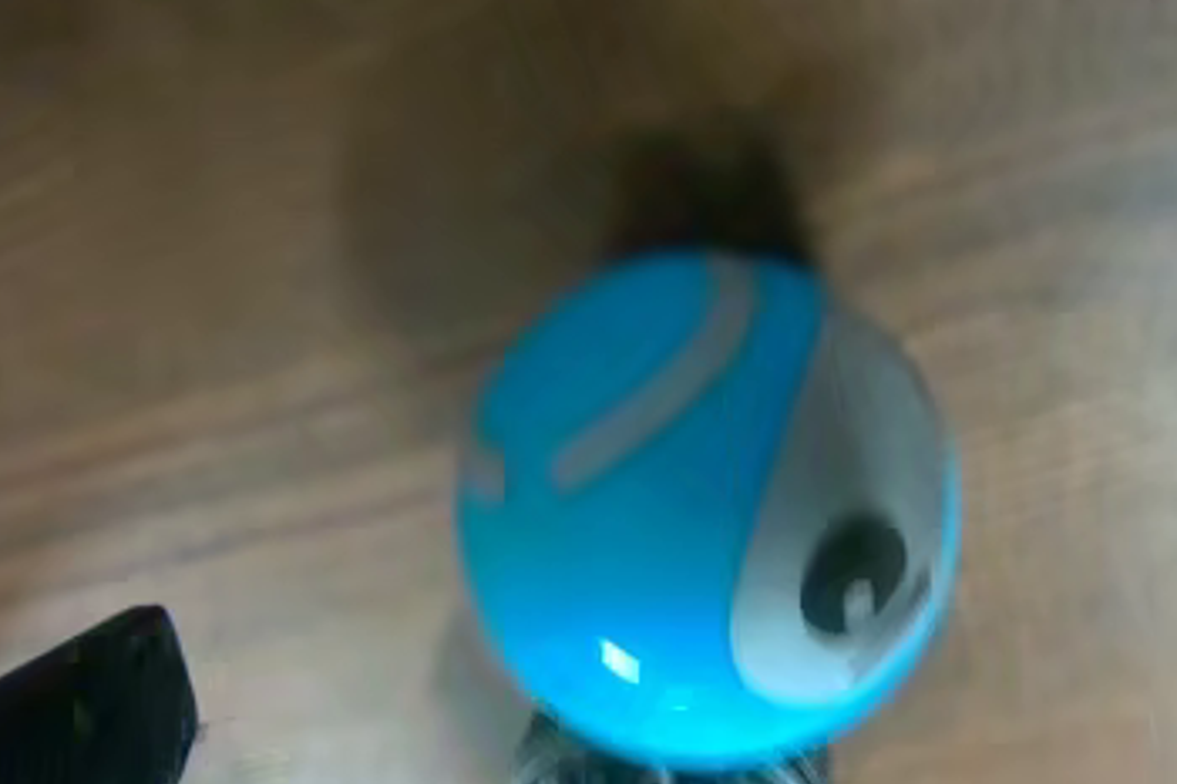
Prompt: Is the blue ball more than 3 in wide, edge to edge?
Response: no

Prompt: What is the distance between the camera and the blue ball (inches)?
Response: 4.2 in

